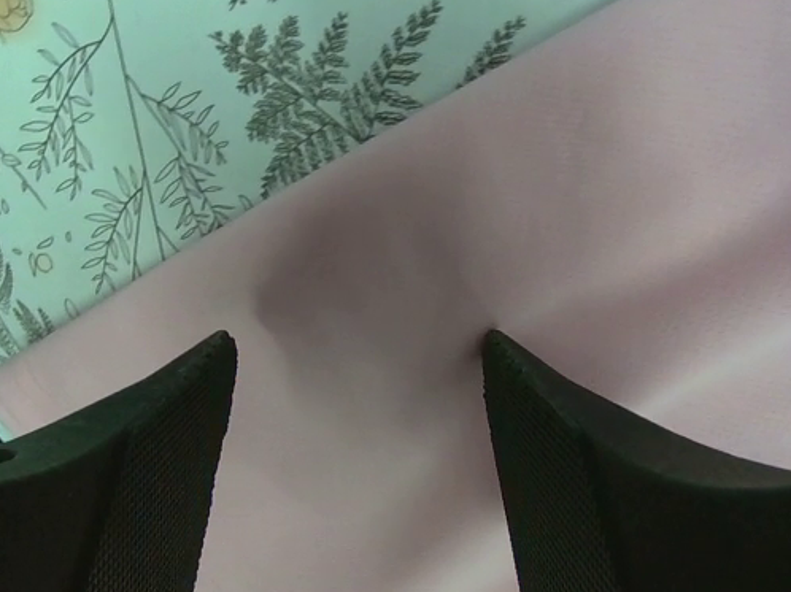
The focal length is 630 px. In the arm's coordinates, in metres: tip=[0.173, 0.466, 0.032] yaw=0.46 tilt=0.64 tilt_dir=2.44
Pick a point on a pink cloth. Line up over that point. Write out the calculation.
Pink cloth: pixel (642, 199)
Where the gripper would land: (372, 325)
Offset right in the image ≈ 0.061 m
Offset up in the image ≈ 0.037 m
Image right, in the arm's axes = (cos(yaw), sin(yaw)) = (cos(0.46), sin(0.46)) = (0.896, 0.444)
Image up, in the arm's axes = (-sin(yaw), cos(yaw)) = (-0.444, 0.896)
Move = offset right × image right + offset up × image up = 0.061 × (0.896, 0.444) + 0.037 × (-0.444, 0.896) = (0.038, 0.060) m
New position = tip + move = (0.173, 0.466) + (0.038, 0.060) = (0.211, 0.526) m
Length of the move = √(0.038² + 0.060²) = 0.071 m
Lined up before moving (within 0.02 m)? 0.071 ≥ 0.02, so no
